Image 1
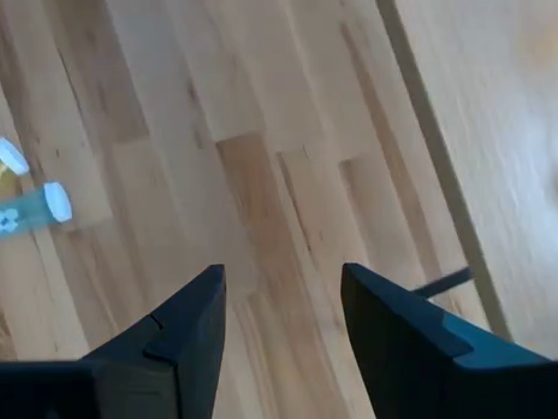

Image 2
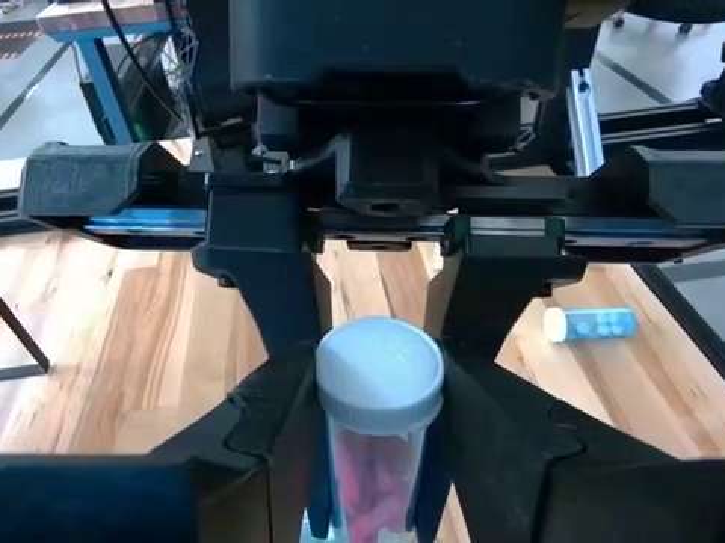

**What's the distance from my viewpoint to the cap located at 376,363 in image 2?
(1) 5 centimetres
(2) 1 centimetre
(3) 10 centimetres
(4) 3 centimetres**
3

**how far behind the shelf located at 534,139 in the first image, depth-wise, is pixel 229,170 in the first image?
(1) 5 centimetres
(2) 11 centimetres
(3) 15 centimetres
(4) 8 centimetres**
2

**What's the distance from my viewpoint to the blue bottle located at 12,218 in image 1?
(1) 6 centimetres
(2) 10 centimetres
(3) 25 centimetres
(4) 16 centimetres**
3

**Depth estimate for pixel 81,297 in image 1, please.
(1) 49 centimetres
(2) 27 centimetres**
2

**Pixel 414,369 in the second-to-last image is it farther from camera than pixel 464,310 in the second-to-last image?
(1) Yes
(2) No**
2

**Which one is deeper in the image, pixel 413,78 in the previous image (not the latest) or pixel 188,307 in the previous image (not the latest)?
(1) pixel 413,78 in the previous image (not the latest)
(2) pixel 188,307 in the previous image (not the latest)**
1

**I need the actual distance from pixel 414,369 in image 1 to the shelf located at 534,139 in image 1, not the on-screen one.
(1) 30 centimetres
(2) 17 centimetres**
2

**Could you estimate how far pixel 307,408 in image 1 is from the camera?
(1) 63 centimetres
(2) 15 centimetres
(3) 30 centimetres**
3

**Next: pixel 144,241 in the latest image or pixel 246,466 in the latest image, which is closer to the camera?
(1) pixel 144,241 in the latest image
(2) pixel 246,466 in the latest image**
2

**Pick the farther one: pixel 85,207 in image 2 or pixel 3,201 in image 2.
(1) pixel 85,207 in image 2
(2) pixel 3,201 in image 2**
2

